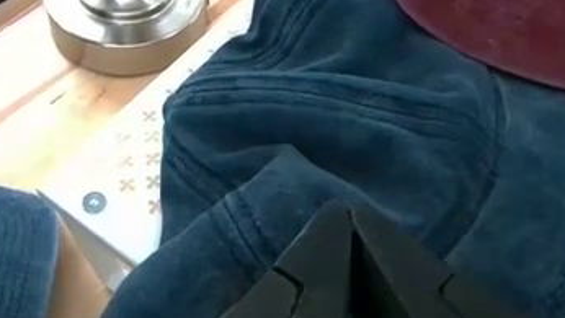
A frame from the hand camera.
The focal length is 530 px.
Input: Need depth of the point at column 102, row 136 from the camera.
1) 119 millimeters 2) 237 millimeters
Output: 2
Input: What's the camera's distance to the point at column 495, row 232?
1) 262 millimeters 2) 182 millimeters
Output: 2
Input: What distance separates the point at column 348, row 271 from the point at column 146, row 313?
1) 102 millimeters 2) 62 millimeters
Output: 1
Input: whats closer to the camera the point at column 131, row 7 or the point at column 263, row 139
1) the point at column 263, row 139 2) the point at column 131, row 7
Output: 1
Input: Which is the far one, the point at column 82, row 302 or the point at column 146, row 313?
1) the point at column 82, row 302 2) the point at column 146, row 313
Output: 1
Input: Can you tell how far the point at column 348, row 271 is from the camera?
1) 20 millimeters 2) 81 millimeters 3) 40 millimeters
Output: 2
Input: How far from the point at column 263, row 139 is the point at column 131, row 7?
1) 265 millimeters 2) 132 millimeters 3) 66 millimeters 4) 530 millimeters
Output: 1
